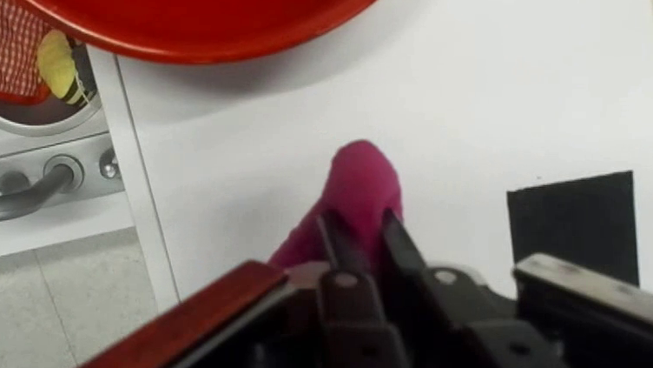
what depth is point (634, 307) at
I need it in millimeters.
119 mm.
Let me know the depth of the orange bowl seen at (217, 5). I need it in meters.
0.204 m.
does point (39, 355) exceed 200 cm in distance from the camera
No.
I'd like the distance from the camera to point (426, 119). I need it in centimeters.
24.7 cm.
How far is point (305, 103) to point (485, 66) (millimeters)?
68 mm.
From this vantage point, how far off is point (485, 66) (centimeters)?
24.5 cm.
